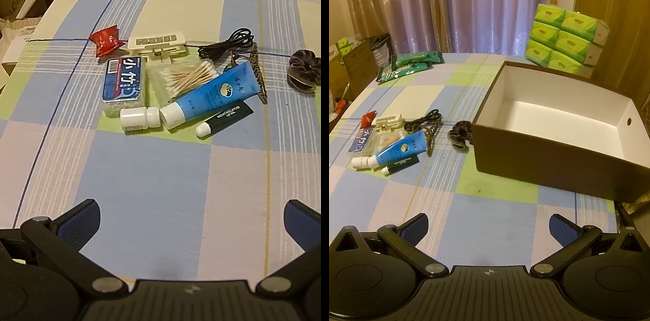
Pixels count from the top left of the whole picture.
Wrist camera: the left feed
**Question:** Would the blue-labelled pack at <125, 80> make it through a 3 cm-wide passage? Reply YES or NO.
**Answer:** NO.

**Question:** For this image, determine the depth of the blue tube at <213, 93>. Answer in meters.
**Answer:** About 0.358 m.

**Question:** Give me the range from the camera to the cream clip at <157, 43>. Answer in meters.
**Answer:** The camera is 0.394 m from the cream clip at <157, 43>.

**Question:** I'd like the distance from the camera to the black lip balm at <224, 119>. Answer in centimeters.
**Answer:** 35.3 cm from the camera.

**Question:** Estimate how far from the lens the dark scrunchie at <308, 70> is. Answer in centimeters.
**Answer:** Around 38.6 cm.

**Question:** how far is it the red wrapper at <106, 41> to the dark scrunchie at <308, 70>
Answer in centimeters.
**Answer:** Estimated: 30.3 cm.

